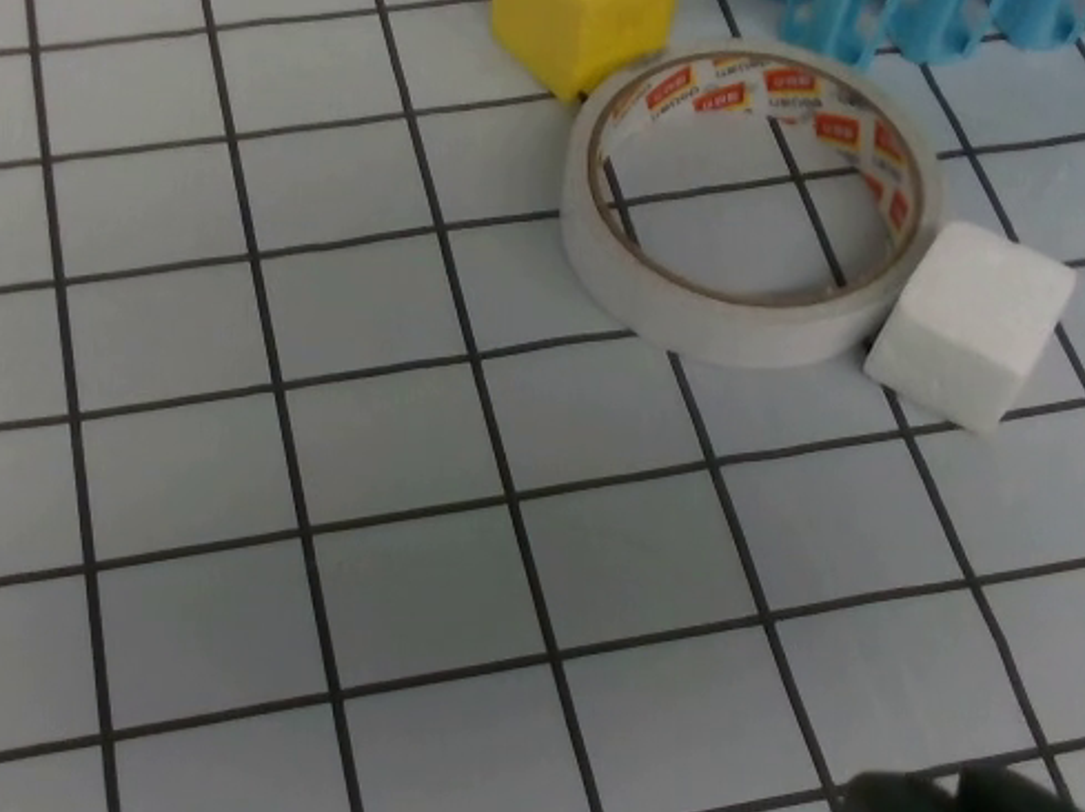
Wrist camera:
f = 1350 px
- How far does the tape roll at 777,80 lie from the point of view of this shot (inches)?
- The camera is 14.7 in from the tape roll at 777,80.
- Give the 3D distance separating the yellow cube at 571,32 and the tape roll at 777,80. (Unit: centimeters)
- Around 5.9 cm.
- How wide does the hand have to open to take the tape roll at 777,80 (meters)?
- About 0.093 m.
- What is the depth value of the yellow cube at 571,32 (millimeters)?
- The camera is 362 mm from the yellow cube at 571,32.
